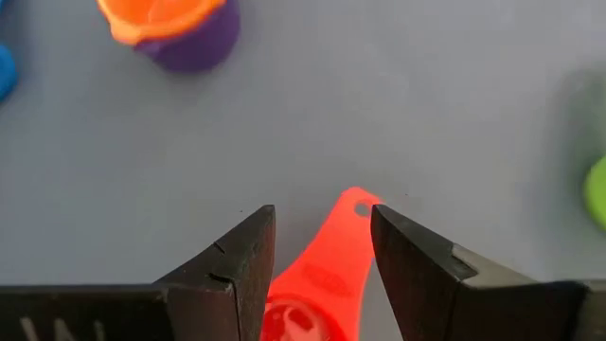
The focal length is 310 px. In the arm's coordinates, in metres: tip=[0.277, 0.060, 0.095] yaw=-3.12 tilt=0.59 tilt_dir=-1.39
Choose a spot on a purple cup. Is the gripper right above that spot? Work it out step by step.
Purple cup: pixel (190, 47)
Going straight down, the gripper lands at: (332, 230)
Gap right in the image ≈ -0.086 m
Gap up in the image ≈ 0.111 m
Image right, in the arm's axes = (cos(yaw), sin(yaw)) = (cos(-3.12), sin(-3.12)) = (-1.000, -0.022)
Image up, in the arm's axes = (-sin(yaw), cos(yaw)) = (0.022, -1.000)
Move = gap right · image right + gap up · image up = -0.086 · (-1.000, -0.022) + 0.111 · (0.022, -1.000) = (0.088, -0.109) m
Target = tip + move = (0.277, 0.060) + (0.088, -0.109) = (0.365, -0.049) m
Length of the move = √(0.088² + (-0.109)²) = 0.140 m
Lined up (within 0.02 m)? 0.140 ≥ 0.02, so no
